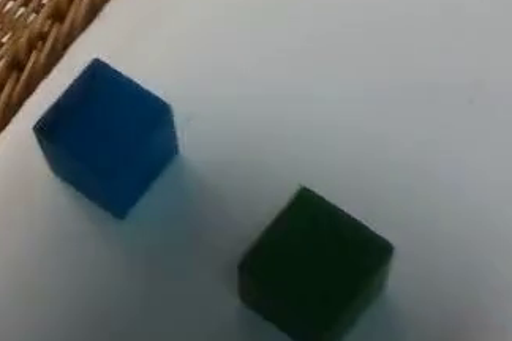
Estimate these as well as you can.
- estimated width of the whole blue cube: 6.7 cm
